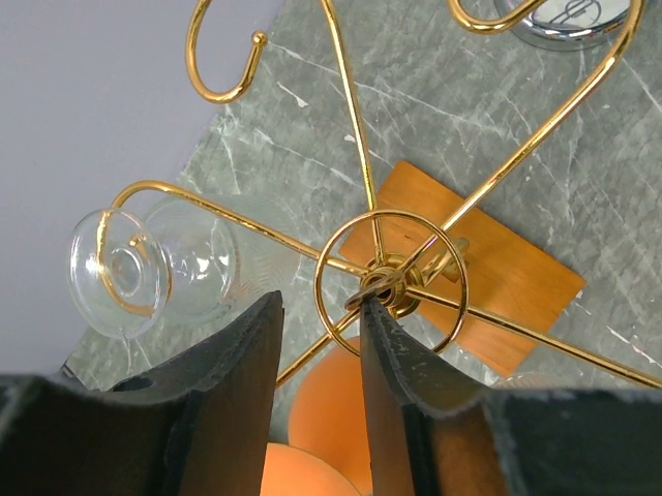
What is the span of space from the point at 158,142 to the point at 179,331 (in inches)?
9.44

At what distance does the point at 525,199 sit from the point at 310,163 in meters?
0.234

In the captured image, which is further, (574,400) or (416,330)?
(416,330)

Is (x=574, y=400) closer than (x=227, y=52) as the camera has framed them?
Yes

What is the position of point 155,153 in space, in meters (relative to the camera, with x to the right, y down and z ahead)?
(-0.208, -0.112, 0.531)

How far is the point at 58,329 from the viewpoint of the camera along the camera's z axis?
60.3cm

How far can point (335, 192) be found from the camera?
50.5cm

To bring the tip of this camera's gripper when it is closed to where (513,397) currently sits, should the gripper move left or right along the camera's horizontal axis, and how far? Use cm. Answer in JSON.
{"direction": "right", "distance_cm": 1.8}

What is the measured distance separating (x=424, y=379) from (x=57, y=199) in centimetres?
50.2

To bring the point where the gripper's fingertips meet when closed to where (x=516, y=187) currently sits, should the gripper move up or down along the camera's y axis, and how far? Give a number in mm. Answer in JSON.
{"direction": "up", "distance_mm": 79}

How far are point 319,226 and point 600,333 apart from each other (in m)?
0.305

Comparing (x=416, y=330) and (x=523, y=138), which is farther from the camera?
(x=416, y=330)

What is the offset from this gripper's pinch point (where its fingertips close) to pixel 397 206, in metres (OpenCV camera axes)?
(0.073, -0.062, 0.313)

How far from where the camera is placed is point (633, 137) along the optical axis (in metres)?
0.405

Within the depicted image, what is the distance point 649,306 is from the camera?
0.403 m

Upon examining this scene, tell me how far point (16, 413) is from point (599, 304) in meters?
0.476

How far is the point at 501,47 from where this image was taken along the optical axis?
0.442 meters

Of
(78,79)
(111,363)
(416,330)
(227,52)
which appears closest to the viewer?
(78,79)

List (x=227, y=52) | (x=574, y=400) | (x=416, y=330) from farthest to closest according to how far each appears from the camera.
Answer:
(x=227, y=52) > (x=416, y=330) > (x=574, y=400)

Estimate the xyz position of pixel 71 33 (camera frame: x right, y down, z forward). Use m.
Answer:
(-0.217, -0.180, 0.374)

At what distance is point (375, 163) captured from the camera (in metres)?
0.489

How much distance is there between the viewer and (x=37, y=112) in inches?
15.58

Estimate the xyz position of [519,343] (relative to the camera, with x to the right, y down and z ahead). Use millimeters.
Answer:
(183, 92, 428)

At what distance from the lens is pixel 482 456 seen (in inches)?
1.35

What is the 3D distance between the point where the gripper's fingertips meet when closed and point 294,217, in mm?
379

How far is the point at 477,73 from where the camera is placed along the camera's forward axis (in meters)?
0.451

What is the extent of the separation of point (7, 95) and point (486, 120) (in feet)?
1.415
